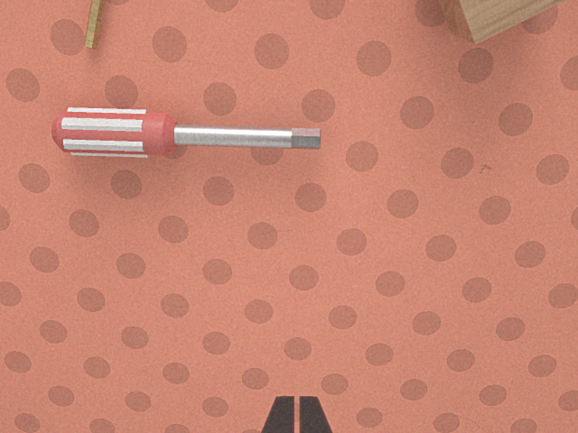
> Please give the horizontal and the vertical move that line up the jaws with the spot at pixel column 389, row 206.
3.5 cm right and 0.7 cm up
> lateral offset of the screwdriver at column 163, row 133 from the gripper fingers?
4.4 cm left
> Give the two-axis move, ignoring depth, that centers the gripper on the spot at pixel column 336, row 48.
1.3 cm right and 6.4 cm up
